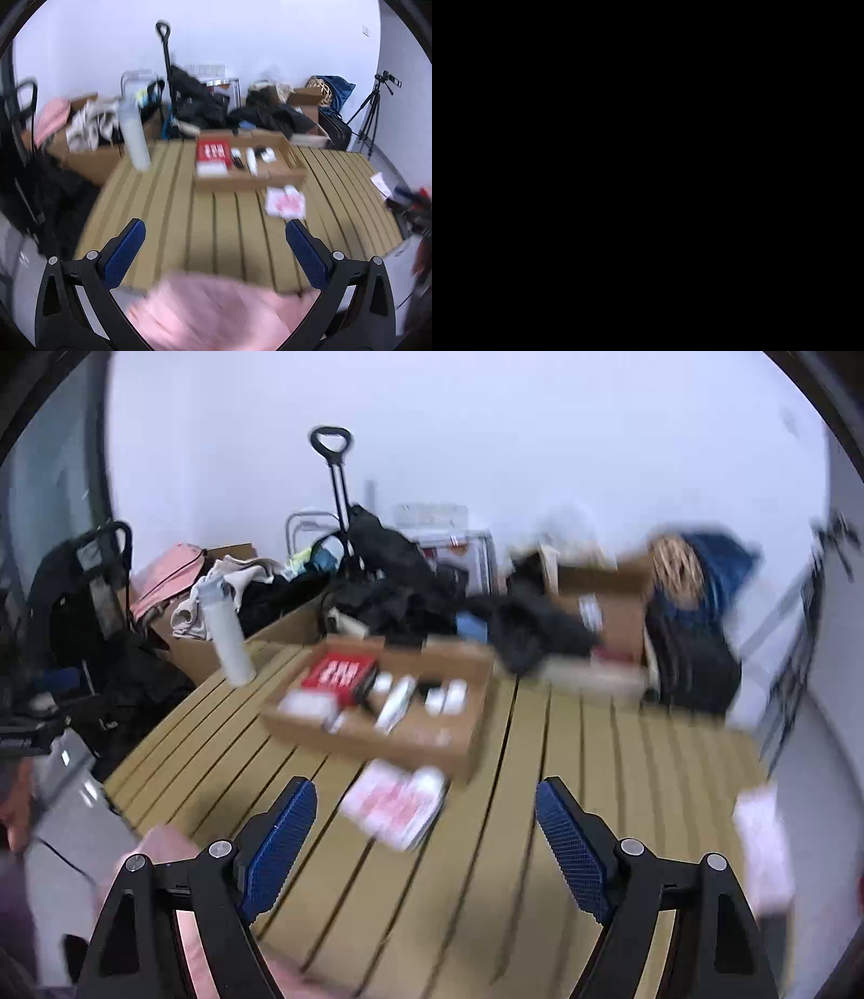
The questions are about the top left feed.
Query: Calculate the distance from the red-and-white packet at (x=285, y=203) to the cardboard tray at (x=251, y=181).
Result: 0.105 metres
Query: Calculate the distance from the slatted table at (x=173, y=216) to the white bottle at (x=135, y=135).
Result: 0.243 metres
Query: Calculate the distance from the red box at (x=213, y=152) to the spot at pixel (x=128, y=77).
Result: 0.901 metres
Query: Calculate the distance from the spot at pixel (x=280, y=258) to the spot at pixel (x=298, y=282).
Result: 0.072 metres
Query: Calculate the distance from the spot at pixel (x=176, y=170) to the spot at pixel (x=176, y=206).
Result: 0.134 metres
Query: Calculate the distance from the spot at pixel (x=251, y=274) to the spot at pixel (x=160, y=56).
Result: 1.157 metres
